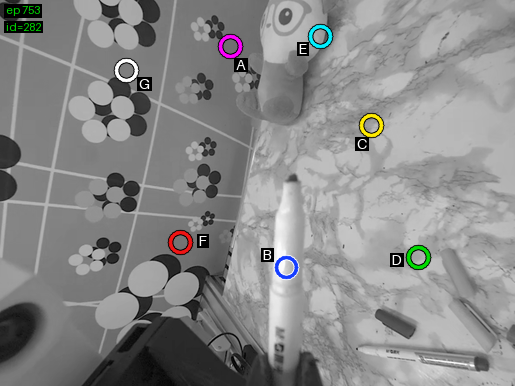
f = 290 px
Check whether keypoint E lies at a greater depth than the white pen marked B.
Yes.
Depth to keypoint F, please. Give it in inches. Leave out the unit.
24.7
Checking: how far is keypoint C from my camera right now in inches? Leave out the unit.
13.7
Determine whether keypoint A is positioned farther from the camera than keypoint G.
Yes.
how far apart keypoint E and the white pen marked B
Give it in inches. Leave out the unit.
16.1
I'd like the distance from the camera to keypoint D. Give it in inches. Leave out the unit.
11.0
